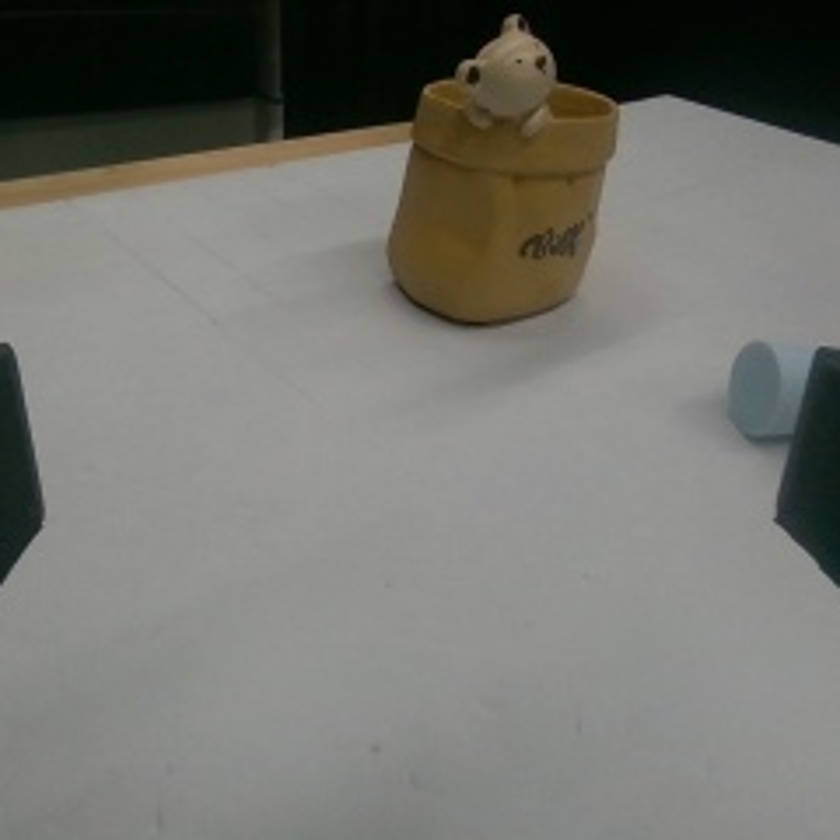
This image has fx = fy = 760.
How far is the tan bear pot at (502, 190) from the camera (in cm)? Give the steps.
Real size ~ 7.2 cm
Edges: (475, 321), (517, 122)
Apparent size = sqrt((517 - 475)**2 + (321 - 122)**2) = 203 px
Depth = focal length * real size / apparent size = 760 * 7.2 / 203 = 27.0 cm
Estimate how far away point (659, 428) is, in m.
0.249
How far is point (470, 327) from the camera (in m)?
0.297
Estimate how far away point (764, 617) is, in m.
0.185
